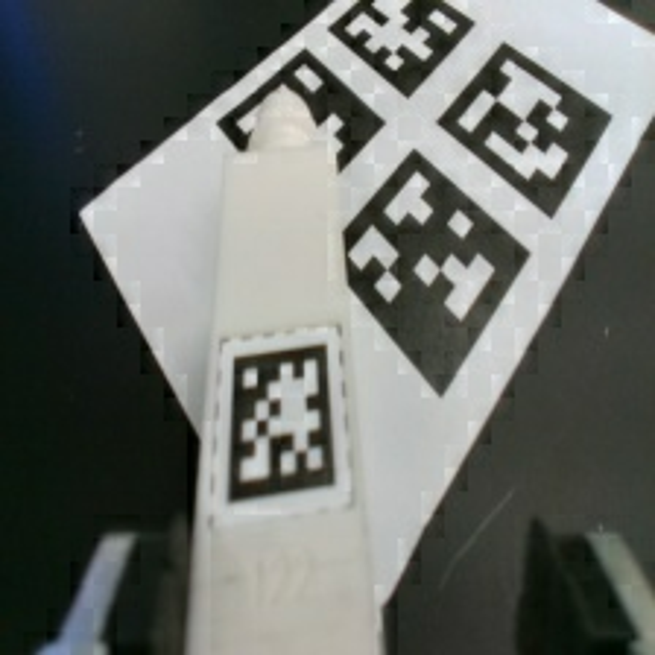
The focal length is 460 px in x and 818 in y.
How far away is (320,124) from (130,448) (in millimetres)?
99

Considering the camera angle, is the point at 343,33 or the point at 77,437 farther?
the point at 343,33

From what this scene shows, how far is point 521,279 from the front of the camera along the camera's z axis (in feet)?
0.477

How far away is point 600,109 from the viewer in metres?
0.182

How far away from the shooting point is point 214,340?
0.099 meters

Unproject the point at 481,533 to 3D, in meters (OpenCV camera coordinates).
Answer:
(0.036, 0.029, 0.112)

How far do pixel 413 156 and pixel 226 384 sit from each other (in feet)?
0.339

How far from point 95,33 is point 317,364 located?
0.183m

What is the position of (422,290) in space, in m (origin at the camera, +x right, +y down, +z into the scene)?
(0.028, -0.006, 0.144)

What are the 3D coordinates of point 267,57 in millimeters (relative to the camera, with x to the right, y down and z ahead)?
(-29, -66, 205)

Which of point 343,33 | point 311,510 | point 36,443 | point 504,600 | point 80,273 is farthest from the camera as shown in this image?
point 343,33

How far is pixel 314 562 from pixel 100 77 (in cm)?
17.8

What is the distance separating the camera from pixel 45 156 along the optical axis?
0.588 feet

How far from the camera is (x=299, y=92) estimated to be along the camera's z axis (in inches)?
7.56

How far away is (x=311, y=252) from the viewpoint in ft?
0.356

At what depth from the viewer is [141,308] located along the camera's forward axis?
145 millimetres

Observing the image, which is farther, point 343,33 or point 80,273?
point 343,33

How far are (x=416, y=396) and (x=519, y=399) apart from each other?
0.028 meters

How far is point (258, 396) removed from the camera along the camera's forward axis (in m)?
0.092

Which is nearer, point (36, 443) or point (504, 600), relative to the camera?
point (504, 600)

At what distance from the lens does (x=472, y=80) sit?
0.631 feet

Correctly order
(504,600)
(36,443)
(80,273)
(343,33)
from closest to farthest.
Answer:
1. (504,600)
2. (36,443)
3. (80,273)
4. (343,33)
